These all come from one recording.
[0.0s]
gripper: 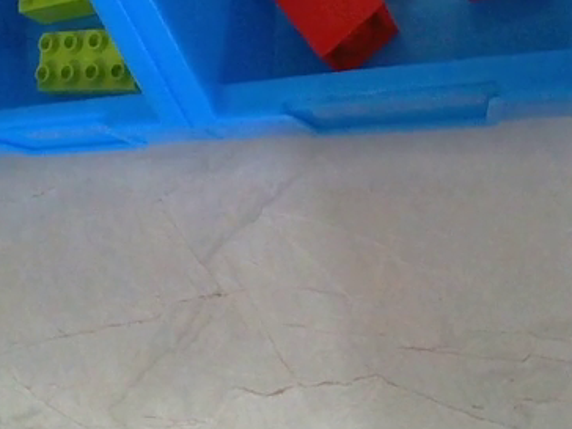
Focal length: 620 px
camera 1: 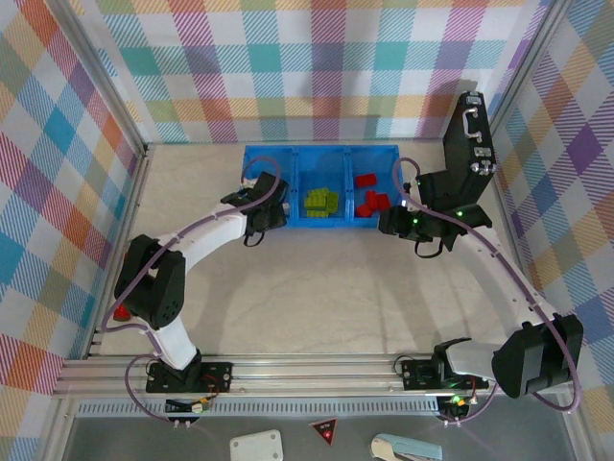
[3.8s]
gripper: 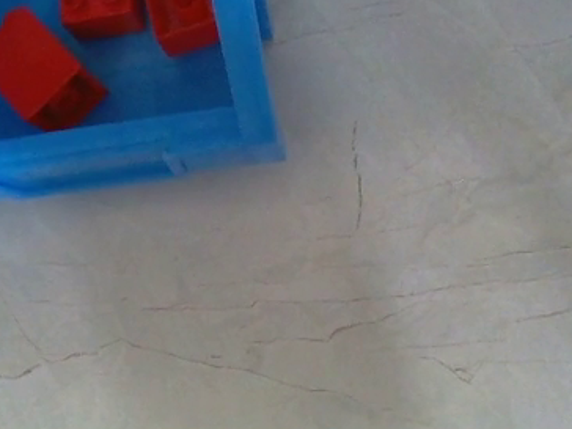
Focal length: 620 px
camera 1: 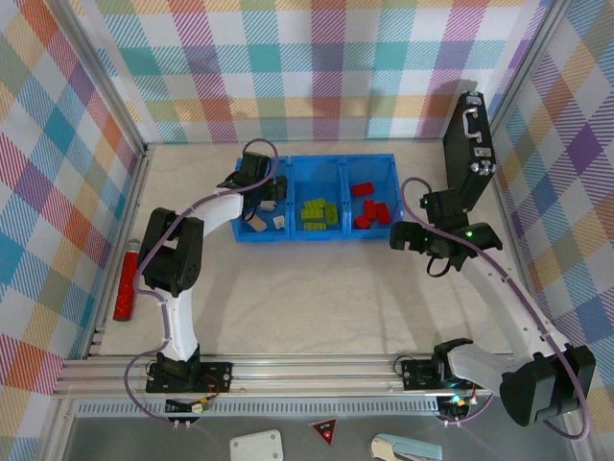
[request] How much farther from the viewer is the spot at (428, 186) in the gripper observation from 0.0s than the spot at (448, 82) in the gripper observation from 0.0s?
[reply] 5.4 centimetres
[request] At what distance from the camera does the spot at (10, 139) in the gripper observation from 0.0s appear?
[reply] 29.1 centimetres
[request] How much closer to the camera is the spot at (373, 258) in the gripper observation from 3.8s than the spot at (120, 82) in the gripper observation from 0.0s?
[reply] 5.2 centimetres
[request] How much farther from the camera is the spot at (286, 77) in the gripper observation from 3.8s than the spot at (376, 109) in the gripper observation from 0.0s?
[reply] 4.7 centimetres
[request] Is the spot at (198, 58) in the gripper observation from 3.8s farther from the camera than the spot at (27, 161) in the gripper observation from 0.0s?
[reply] no
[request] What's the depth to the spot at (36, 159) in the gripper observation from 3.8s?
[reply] 22.3 centimetres
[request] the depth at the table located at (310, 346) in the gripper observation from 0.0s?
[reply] 27.6 centimetres
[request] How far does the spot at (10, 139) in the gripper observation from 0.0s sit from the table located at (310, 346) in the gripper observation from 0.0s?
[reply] 17.3 centimetres
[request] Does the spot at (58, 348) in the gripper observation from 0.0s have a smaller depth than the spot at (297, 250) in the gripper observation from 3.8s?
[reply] no
